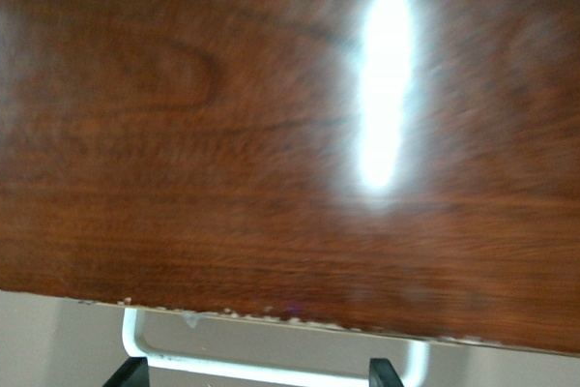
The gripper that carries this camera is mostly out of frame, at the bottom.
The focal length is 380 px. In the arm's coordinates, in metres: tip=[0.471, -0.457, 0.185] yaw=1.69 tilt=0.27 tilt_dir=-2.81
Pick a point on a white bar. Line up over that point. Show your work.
White bar: at (279, 373)
Spot straight below the gripper: (268, 364)
Gap right in the picture ≈ 0.006 m
Gap up in the picture ≈ -0.005 m
Picture right, in the arm's axes = (cos(yaw), sin(yaw)) = (cos(1.69), sin(1.69)) = (-0.119, 0.993)
Picture up, in the arm's axes = (-sin(yaw), cos(yaw)) = (-0.993, -0.119)
Move = gap right × picture right + gap up × picture up = 0.006 × (-0.119, 0.993) + (-0.005) × (-0.993, -0.119) = (0.004, 0.007) m
Target = tip + move = (0.471, -0.457) + (0.004, 0.007) = (0.475, -0.450) m
Length of the move = √(0.004² + 0.007²) = 0.008 m
Lined up to begin with (within 0.02 m)? 0.008 < 0.02, so yes
